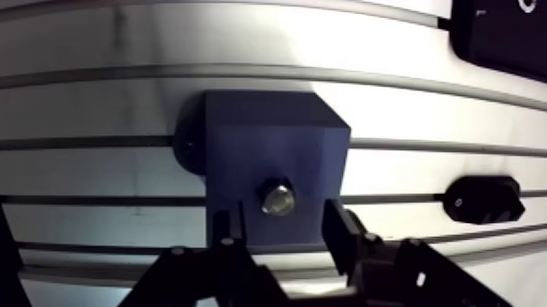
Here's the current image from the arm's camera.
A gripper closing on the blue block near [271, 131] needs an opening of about 2.8 in.
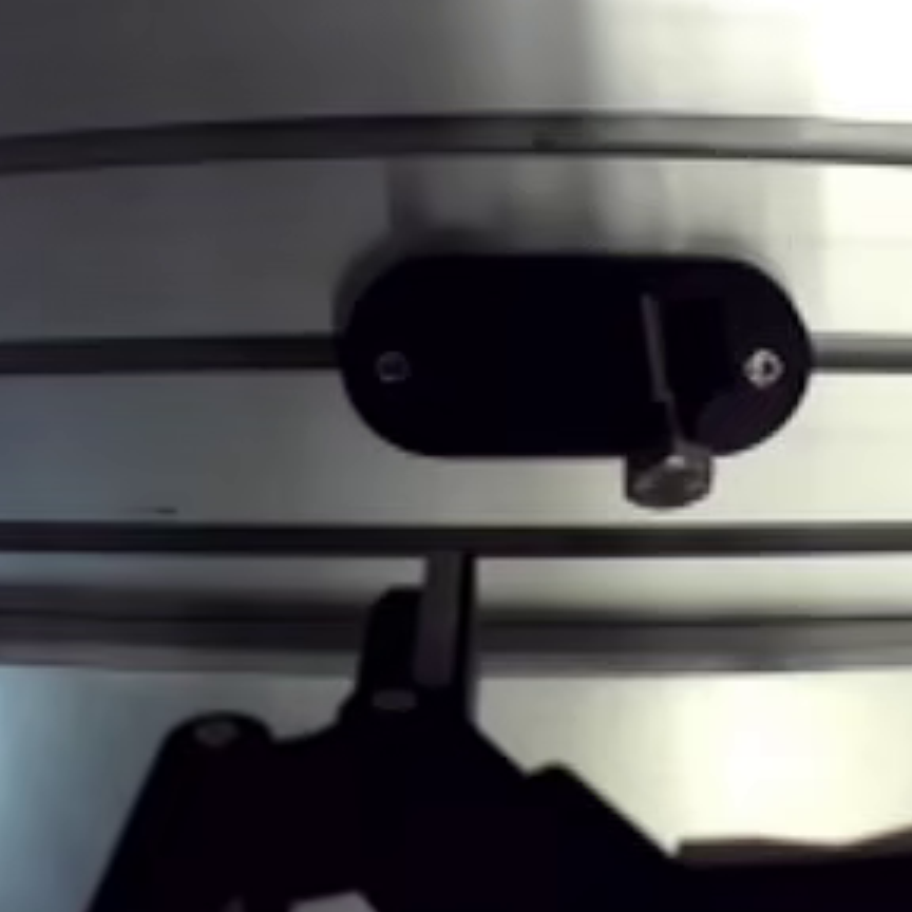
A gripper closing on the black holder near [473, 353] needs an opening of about 1.8 in.
